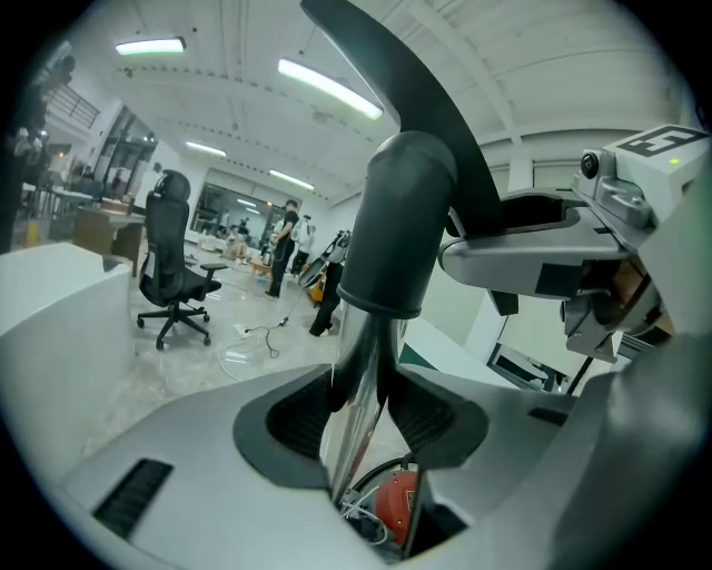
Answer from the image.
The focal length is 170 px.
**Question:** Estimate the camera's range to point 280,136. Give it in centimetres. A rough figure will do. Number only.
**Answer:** 253

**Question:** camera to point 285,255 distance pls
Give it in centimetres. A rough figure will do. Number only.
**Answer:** 262

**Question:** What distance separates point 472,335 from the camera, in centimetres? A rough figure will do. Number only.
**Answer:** 125

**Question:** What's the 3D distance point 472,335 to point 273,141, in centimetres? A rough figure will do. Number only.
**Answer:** 469

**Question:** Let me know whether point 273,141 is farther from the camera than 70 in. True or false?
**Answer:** True.

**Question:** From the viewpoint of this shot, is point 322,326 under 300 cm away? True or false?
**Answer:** True.

